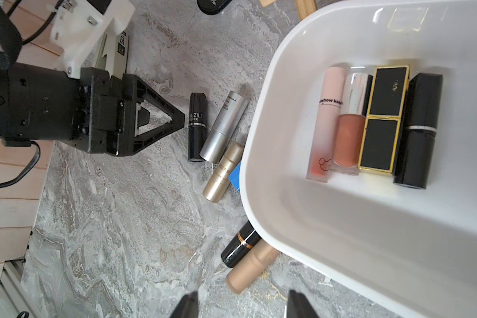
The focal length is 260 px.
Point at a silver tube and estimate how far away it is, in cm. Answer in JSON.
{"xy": [224, 126], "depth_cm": 27.5}
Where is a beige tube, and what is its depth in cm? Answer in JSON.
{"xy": [250, 267], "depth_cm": 23.6}
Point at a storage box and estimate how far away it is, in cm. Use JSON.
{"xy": [262, 136], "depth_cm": 20.3}
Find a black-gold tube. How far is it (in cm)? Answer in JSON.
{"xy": [242, 245], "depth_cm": 24.4}
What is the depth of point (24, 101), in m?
0.18
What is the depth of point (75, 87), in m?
0.20
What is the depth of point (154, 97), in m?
0.24
